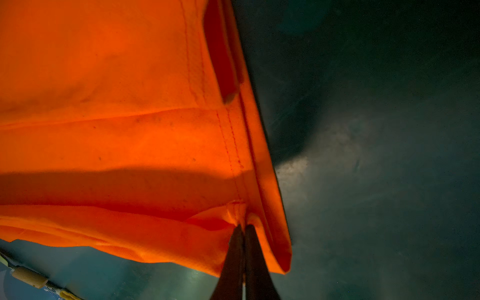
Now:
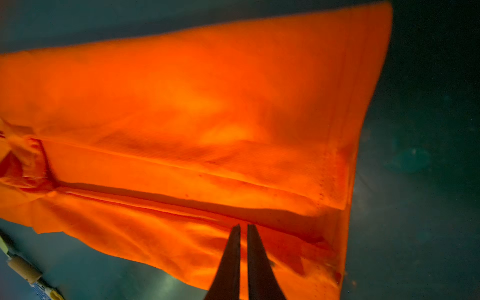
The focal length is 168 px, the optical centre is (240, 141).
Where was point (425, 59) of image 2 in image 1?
out of view
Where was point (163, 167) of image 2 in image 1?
[61, 130]
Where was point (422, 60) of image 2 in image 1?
out of view
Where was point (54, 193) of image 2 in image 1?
out of view
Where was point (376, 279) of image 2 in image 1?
[321, 203]
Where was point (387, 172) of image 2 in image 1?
[284, 42]
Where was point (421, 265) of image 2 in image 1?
[365, 170]
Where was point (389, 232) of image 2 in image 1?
[315, 136]
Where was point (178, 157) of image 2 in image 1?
[50, 105]
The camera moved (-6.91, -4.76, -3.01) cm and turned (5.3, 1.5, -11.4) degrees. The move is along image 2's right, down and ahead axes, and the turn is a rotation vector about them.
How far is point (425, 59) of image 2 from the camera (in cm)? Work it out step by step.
In image 1: out of view, so can't triangulate
Estimated depth ≈ 8.3 cm
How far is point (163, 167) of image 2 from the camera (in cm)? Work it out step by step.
In image 1: (61, 130)
Lens distortion: small
With the camera's turn undone = (61, 130) rotated by (-5.3, -1.5, 11.4) degrees = (58, 109)
Parallax in x = 58 − 163 = -105 px
Pixels from centre = 58 − 240 = -182 px
Depth = (focal length × move right − pixels from centre × move ahead) ÷ parallax = (168 × (-6.91) − (-182) × (-3.01)) ÷ (-105) = (-1160.88 − 547.82) ÷ (-105) = -1708.7 ÷ (-105) = 16.3 cm
